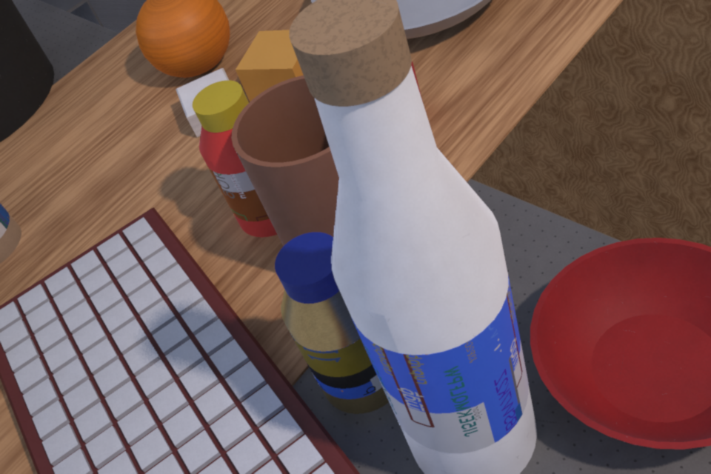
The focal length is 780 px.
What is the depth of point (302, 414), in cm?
38.4
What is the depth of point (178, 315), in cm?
44.9
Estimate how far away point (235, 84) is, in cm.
44.5
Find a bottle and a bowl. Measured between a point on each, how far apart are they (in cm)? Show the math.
Bottle: pixel (415, 249), depth ≈ 24.2 cm
Bowl: pixel (631, 341), depth ≈ 37.8 cm
Difference across the image ≈ 12.3 cm
Depth difference = 37.8 - 24.2 = 13.6 cm
Straight-line distance = √(difference across the image² + depth difference²) = √(12.3² + 13.6²) = 18.3 cm
